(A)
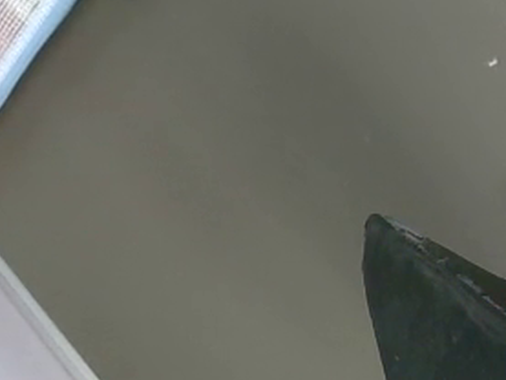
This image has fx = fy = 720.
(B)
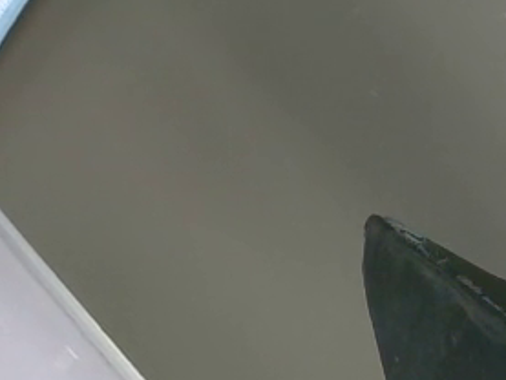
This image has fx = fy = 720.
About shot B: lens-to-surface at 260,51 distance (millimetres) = 363
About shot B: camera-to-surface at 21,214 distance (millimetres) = 471
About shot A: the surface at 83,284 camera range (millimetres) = 466
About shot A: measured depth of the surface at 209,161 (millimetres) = 406
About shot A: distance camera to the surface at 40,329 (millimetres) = 530
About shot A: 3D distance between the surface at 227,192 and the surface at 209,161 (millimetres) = 20
